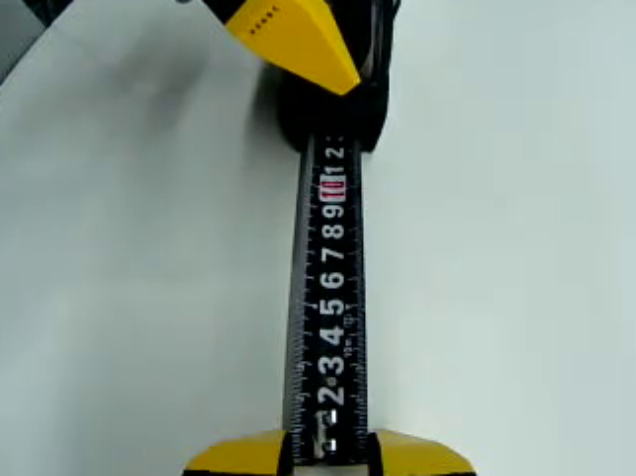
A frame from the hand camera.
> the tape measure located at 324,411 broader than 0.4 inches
Yes
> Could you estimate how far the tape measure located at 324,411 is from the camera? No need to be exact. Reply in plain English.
4 inches or so.
